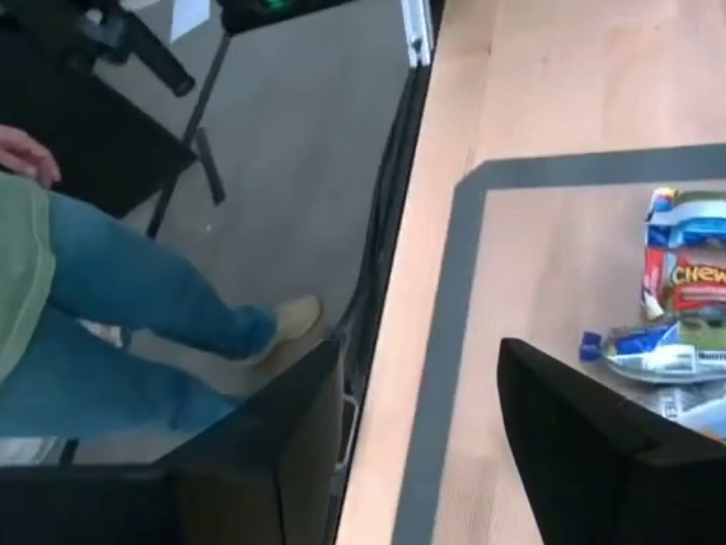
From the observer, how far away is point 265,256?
1511 millimetres

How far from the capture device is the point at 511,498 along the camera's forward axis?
10.56 inches

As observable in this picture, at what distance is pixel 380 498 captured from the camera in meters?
0.298

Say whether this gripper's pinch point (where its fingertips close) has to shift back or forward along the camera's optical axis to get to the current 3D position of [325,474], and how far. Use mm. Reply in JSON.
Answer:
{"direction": "back", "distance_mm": 24}

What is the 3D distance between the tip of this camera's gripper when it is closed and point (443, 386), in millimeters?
213

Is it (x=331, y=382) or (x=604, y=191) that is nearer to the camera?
(x=331, y=382)

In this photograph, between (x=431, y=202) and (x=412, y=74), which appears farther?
(x=412, y=74)

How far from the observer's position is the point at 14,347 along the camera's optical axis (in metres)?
0.663

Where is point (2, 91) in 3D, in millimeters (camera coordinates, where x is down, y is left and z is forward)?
(-504, 1005, 1373)

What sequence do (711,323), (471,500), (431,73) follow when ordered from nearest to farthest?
(711,323) < (471,500) < (431,73)

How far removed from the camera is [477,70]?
0.407 m

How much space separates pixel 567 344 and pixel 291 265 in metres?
1.206

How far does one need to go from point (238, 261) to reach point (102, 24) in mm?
1153

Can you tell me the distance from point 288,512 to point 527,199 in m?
0.314

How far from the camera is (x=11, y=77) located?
1.374m

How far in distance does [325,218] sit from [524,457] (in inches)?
54.60

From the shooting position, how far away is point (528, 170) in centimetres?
34.7

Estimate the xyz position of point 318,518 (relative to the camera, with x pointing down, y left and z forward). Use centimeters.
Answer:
(4.1, 0.7, 8.1)

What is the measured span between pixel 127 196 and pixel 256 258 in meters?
0.624

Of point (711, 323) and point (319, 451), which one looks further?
point (711, 323)

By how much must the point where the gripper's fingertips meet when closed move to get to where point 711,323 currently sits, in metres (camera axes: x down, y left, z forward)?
(0.006, -0.159, 0.127)

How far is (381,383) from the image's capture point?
1.084 feet

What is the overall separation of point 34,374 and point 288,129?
121.0 cm

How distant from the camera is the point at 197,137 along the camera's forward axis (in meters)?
1.951

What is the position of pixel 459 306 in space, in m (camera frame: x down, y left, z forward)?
(0.023, -0.065, 0.330)

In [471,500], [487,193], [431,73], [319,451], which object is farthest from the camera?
[431,73]

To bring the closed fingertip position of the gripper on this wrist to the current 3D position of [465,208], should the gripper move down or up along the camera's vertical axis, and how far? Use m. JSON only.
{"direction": "up", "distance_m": 0.066}
